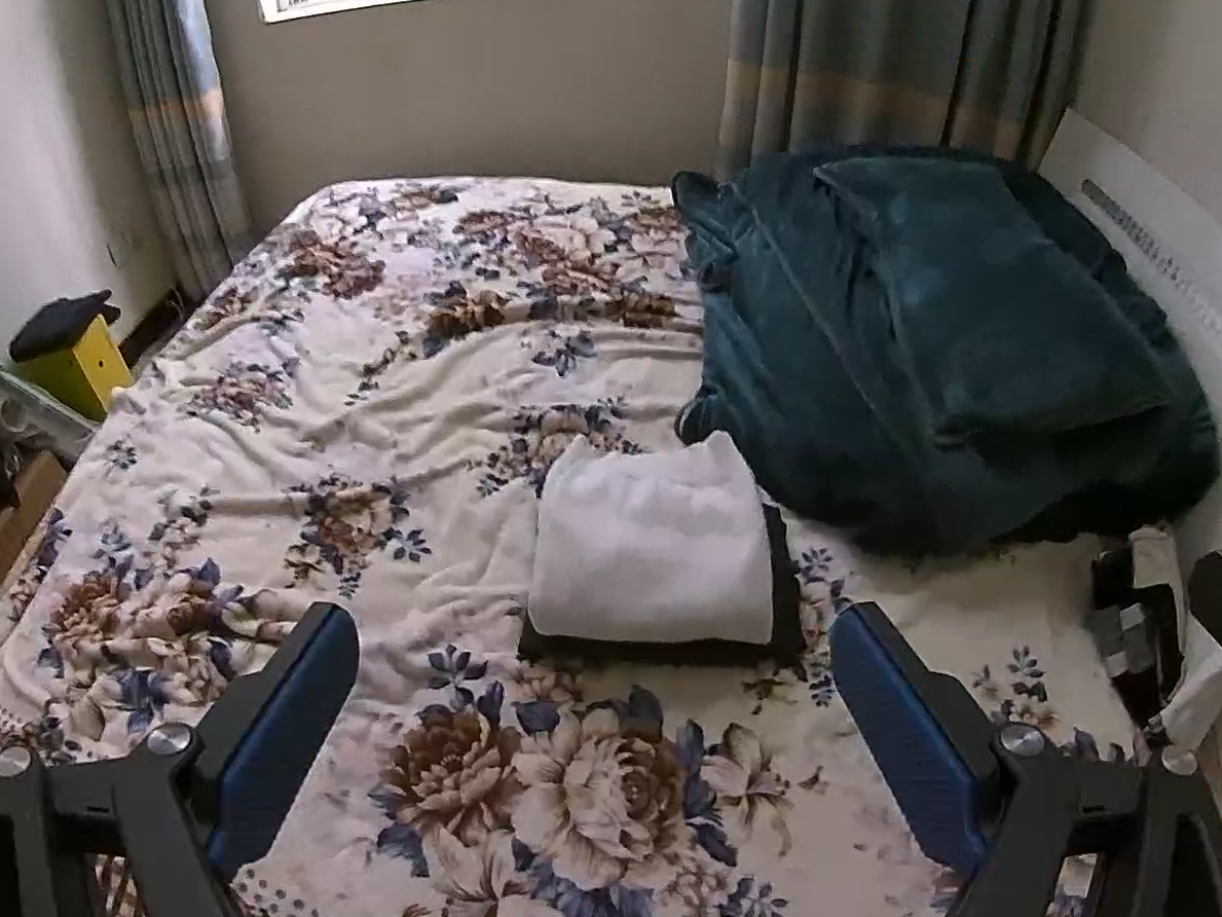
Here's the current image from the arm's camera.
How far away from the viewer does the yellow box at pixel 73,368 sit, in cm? 121.6 cm.
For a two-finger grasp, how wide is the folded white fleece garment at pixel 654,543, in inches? 9.4 in.
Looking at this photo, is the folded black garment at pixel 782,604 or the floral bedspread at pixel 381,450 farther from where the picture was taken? The floral bedspread.
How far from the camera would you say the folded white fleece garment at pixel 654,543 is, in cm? 63.4 cm.
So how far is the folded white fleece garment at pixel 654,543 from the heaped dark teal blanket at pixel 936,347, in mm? 443 mm.
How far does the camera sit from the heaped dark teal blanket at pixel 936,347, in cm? 71.4 cm.
